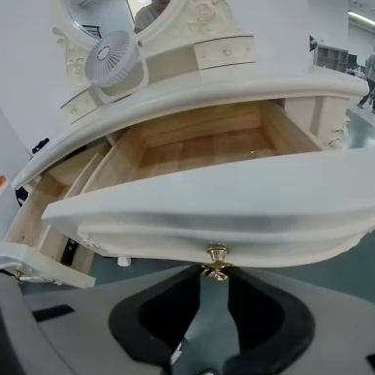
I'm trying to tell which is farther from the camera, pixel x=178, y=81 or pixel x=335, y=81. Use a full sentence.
Between pixel x=178, y=81 and pixel x=335, y=81, the more distant from the lens is pixel x=178, y=81.
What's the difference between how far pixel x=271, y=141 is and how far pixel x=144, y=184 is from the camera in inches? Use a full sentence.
The distance from the camera to pixel x=271, y=141 exceeds that to pixel x=144, y=184 by 5.2 in.
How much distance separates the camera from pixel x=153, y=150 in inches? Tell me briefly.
Pixel x=153, y=150 sits 14.4 in from the camera.
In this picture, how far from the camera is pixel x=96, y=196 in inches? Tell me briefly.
The image puts pixel x=96, y=196 at a depth of 5.1 in.
